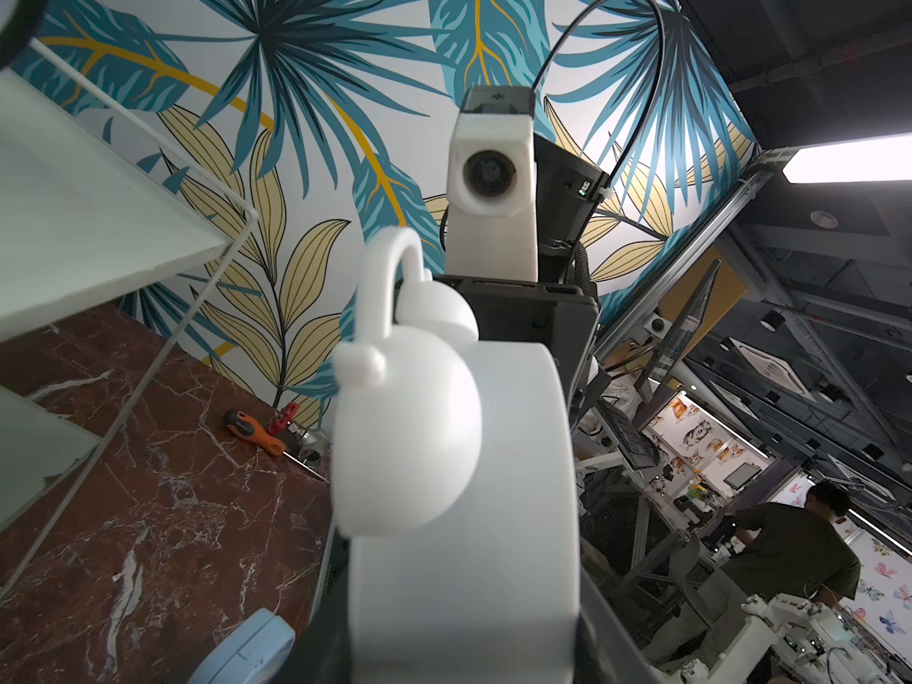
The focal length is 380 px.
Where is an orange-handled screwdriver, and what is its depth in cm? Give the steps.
Location: (239, 421)
Edges: (224, 415), (285, 450)
Span in pixels = √((285 - 224)² + (450 - 415)²) = 70 px
Real span ≈ 10.3 cm
Depth = focal length · real span / span in pixels = 380 · 10.3 / 70 = 55.9 cm
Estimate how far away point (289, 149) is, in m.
0.617
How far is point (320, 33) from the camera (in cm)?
57.4
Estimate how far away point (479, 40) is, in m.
0.601
